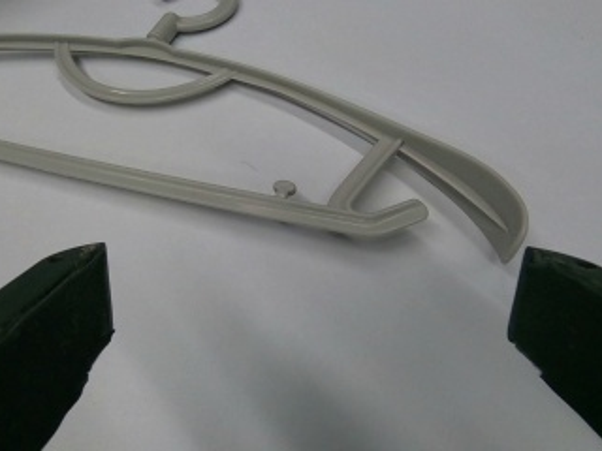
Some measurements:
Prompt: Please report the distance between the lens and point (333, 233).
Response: 18 cm.

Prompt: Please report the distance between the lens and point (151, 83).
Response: 23 cm.

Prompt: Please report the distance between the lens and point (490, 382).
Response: 15 cm.

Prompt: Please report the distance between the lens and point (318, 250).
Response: 18 cm.

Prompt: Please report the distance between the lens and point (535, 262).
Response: 9 cm.

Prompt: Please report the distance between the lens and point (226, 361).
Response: 15 cm.

